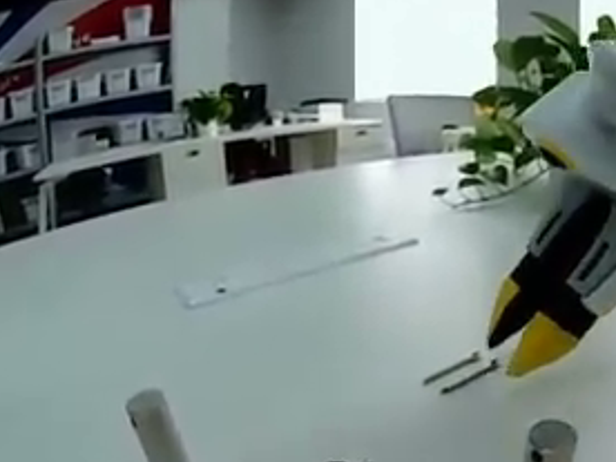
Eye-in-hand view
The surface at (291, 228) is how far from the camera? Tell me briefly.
About 69.1cm from the camera.
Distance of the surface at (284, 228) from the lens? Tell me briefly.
Somewhere near 69.3cm.
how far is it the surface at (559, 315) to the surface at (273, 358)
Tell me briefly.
roughly 20.5cm
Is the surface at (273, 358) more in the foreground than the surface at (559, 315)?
no
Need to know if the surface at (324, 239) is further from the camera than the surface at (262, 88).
no
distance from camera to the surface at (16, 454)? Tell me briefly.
About 25.1cm.
